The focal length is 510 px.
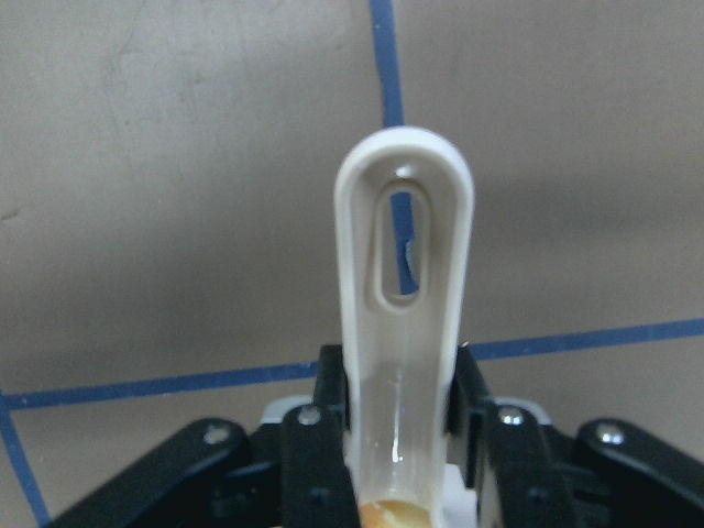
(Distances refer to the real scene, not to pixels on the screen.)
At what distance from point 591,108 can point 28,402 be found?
33.6 cm

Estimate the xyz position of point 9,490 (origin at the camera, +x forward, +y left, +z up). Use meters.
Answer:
(0.303, 0.209, -0.137)

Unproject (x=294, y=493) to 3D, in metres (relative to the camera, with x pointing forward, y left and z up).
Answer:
(0.083, 0.010, -0.037)

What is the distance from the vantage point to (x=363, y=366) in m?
0.15

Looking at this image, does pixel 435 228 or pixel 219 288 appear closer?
pixel 435 228

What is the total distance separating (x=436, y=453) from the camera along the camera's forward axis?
0.15 meters

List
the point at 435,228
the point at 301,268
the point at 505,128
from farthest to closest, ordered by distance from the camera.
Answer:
the point at 301,268
the point at 505,128
the point at 435,228

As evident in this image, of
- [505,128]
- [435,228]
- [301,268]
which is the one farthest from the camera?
[301,268]

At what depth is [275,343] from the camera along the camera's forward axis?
27.2 cm

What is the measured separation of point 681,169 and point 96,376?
0.32 meters

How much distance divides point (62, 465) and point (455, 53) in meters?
0.31

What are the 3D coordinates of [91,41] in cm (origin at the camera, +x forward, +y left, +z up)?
(23.6, 12.4, 10.3)

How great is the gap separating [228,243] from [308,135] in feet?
0.22

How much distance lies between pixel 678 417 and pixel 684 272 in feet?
0.27

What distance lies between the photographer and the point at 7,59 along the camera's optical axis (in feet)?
0.78

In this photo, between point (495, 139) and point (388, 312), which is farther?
point (495, 139)

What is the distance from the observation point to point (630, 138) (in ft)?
0.79

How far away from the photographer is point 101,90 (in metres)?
0.24

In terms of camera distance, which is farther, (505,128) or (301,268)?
(301,268)

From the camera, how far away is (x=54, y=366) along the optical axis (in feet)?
0.92

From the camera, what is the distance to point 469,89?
0.24 meters

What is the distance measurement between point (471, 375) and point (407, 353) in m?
0.02

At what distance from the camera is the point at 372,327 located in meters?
0.15
